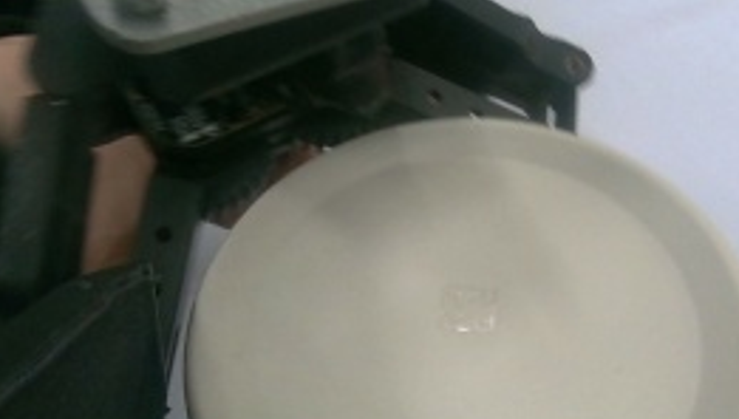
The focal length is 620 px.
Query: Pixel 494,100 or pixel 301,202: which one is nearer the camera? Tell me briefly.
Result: The closer one is pixel 301,202.
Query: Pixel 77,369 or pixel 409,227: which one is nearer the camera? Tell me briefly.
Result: The closer one is pixel 77,369.
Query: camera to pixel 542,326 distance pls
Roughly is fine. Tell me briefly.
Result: Maybe 8 centimetres.
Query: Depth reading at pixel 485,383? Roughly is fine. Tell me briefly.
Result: Roughly 8 centimetres from the viewpoint.
